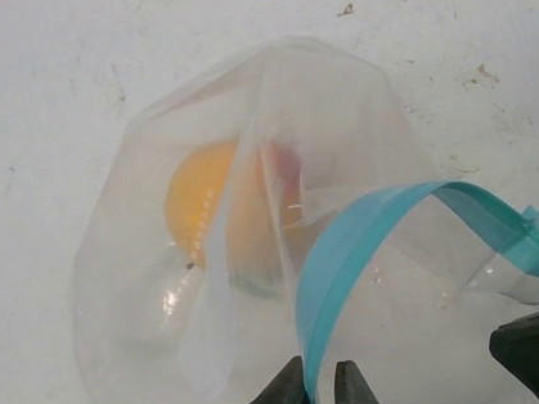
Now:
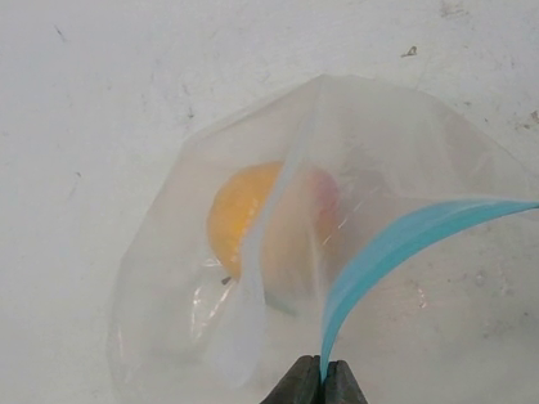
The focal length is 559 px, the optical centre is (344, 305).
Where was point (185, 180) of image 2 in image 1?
[123, 167]
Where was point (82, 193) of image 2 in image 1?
[18, 189]
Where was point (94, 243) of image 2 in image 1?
[35, 241]
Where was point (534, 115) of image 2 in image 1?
[481, 68]
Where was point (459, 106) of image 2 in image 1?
[402, 65]
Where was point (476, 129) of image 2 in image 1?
[421, 88]
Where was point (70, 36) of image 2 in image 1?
out of view
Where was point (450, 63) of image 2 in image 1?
[389, 19]
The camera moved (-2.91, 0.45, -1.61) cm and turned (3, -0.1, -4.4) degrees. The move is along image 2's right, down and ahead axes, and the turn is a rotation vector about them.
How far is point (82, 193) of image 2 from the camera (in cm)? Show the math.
Same point in image 1: (18, 189)
Lens distortion: small
Without the rotation = (18, 189) rotated by (-3, 0.1, 4.4) degrees = (31, 195)
Parallax in x = 31 − 82 = -51 px
Pixels from centre = 31 − 344 = -313 px
Depth = (focal length × move right − pixels from centre × move ahead) ÷ parallax = (559 × (-2.91) − (-313) × (-1.61)) ÷ (-51) = (-1626.69 − 503.93) ÷ (-51) = -2130.62 ÷ (-51) = 41.8 cm
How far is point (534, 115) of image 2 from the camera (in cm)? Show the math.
Same point in image 1: (481, 68)
Lens distortion: small
Without the rotation = (481, 68) rotated by (-3, 0.1, 4.4) degrees = (496, 113)
Parallax in x = 496 − 534 = -38 px
Pixels from centre = 496 − 344 = 152 px
Depth = (focal length × move right − pixels from centre × move ahead) ÷ parallax = (559 × (-2.91) − 152 × (-1.61)) ÷ (-38) = (-1626.69 − (-244.72)) ÷ (-38) = -1381.97 ÷ (-38) = 36.4 cm
